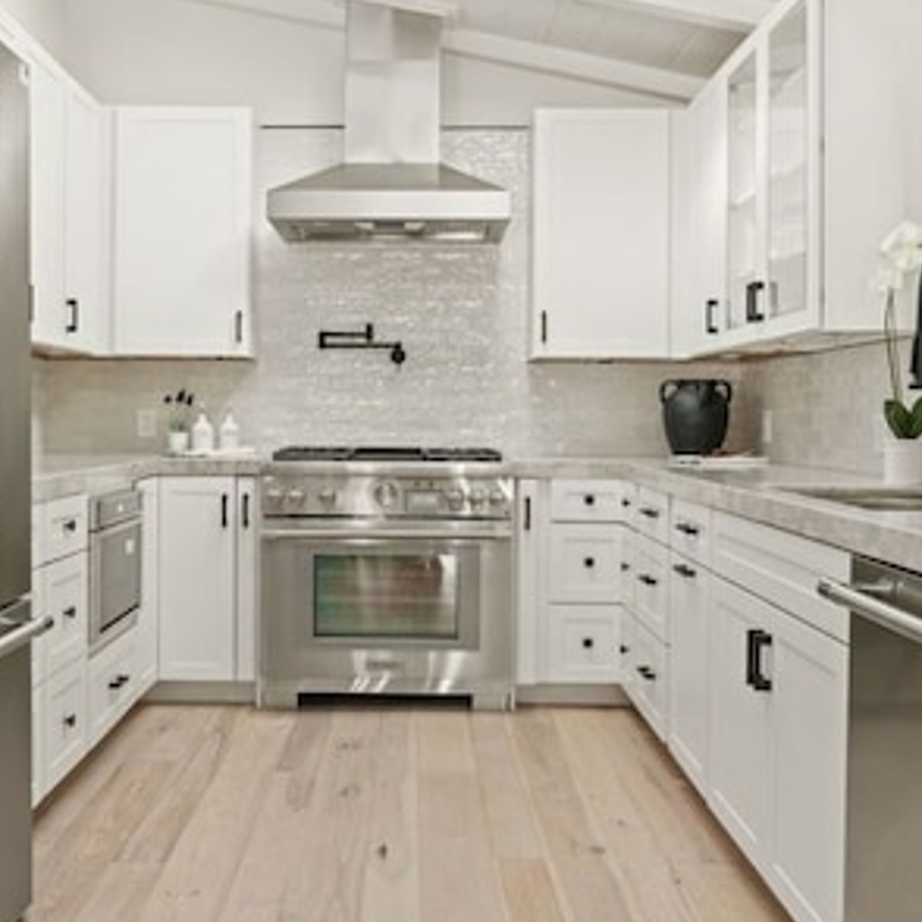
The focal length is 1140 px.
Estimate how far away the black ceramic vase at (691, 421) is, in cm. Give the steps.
Endpoints: (695, 378), (695, 456)
True size ~ 31.1 cm
Size in pixels = 456 - 378 = 78 px
Distance = focal length * true size / size in pixels = 1140 * 31.1 / 78 = 454.5 cm
